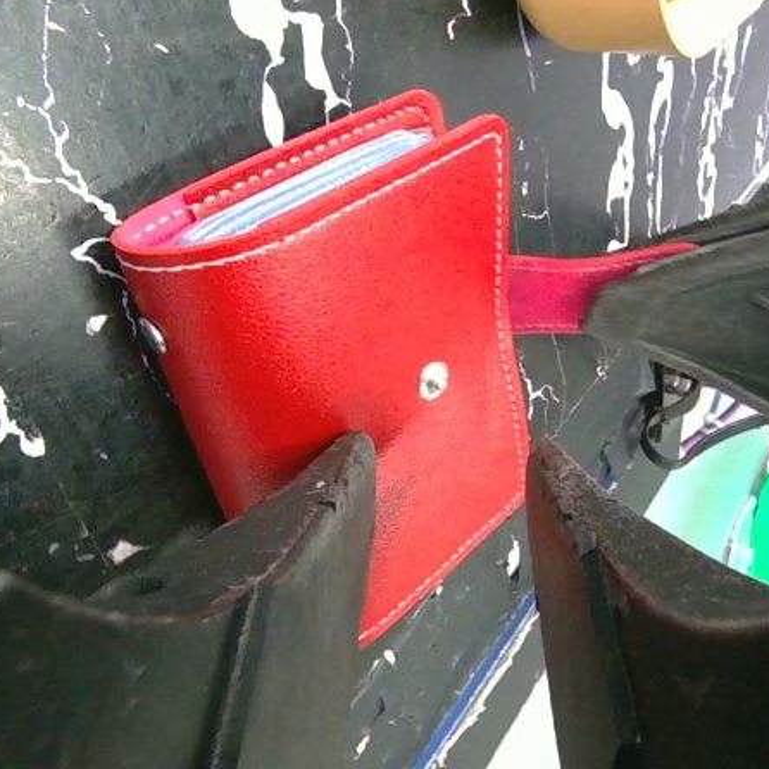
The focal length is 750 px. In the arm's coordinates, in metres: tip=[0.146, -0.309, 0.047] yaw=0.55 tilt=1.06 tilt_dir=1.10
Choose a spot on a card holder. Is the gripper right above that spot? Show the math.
Card holder: at (331, 319)
Where the gripper would land: (400, 435)
Gap right in the image ~ -0.017 m
Gap up in the image ~ 0.030 m
Image right, in the arm's axes = (cos(yaw), sin(yaw)) = (cos(0.55), sin(0.55)) = (0.853, 0.523)
Image up, in the arm's axes = (-sin(yaw), cos(yaw)) = (-0.523, 0.853)
Move = gap right * image right + gap up * image up = -0.017 * (0.853, 0.523) + 0.030 * (-0.523, 0.853) = (-0.030, 0.017) m
Target = tip + move = (0.146, -0.309) + (-0.030, 0.017) = (0.116, -0.292) m
Length of the move = sqrt((-0.030)**2 + 0.017**2) = 0.034 m
Lined up (within 0.02 m)? 0.034 >= 0.02, so no
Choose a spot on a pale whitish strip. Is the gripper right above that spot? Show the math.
Pale whitish strip: at (31, 442)
Where the gripper would land: (400, 435)
Gap right in the image ~ -0.060 m
Gap up in the image ~ 0.019 m
Image right, in the arm's axes = (cos(yaw), sin(yaw)) = (cos(0.55), sin(0.55)) = (0.853, 0.523)
Image up, in the arm's axes = (-sin(yaw), cos(yaw)) = (-0.523, 0.853)
Move = gap right * image right + gap up * image up = -0.060 * (0.853, 0.523) + 0.019 * (-0.523, 0.853) = (-0.061, -0.015) m
Target = tip + move = (0.146, -0.309) + (-0.061, -0.015) = (0.085, -0.324) m
Length of the move = sqrt((-0.061)**2 + (-0.015)**2) = 0.063 m
Lined up (within 0.02 m)? 0.063 >= 0.02, so no
